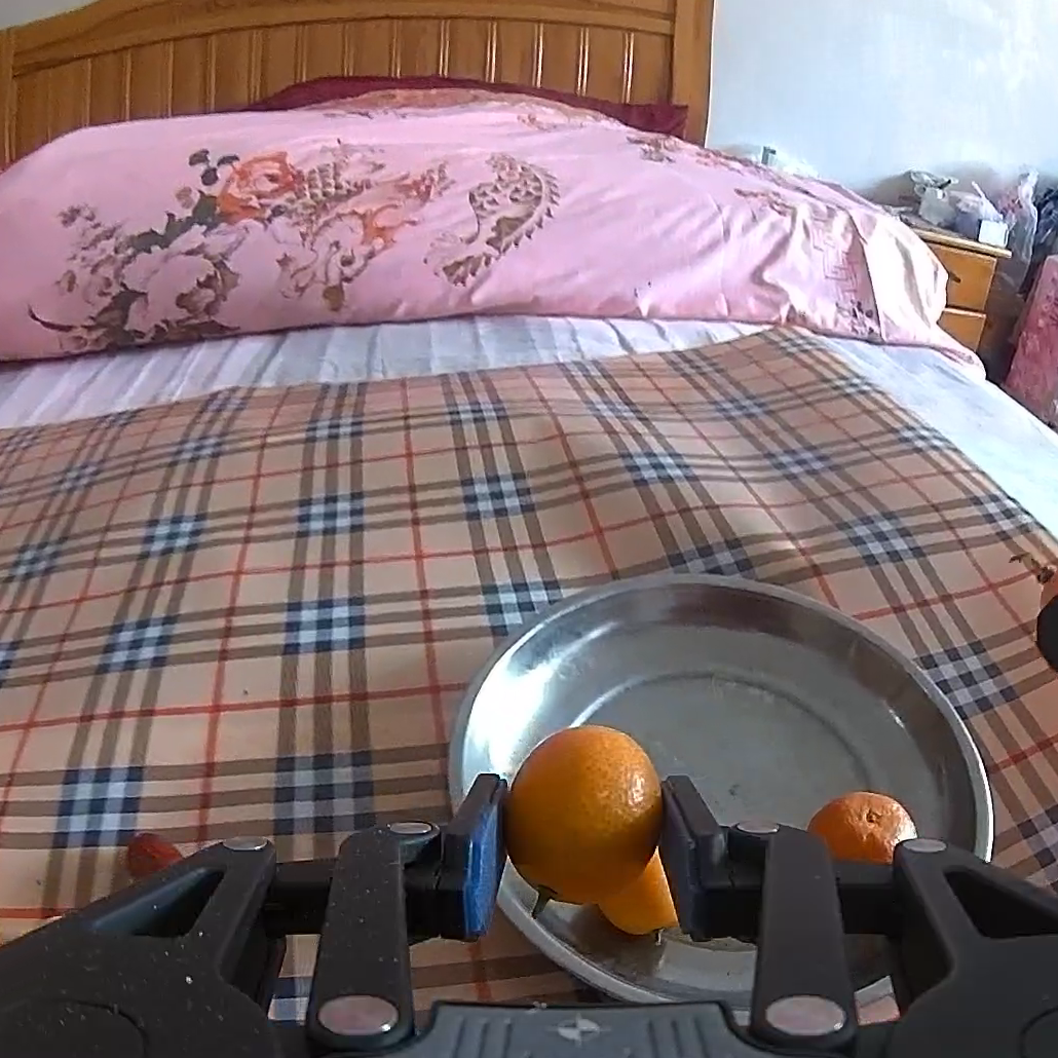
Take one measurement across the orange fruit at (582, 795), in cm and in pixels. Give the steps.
Actual size ≈ 3.4 cm
Edge pixels: (582, 726), (582, 904)
Apparent size = 904 − 726 = 178 px
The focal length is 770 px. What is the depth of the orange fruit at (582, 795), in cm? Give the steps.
Depth = focal length × actual size / apparent size = 770 × 3.4 / 178 = 14.7 cm
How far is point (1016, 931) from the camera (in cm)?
7.3
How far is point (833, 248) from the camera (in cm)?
93.5
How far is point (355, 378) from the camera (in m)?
0.628
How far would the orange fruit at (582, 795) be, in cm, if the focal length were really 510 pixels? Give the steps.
Depth = focal length × actual size / apparent size = 510 × 3.4 / 178 = 9.7 cm
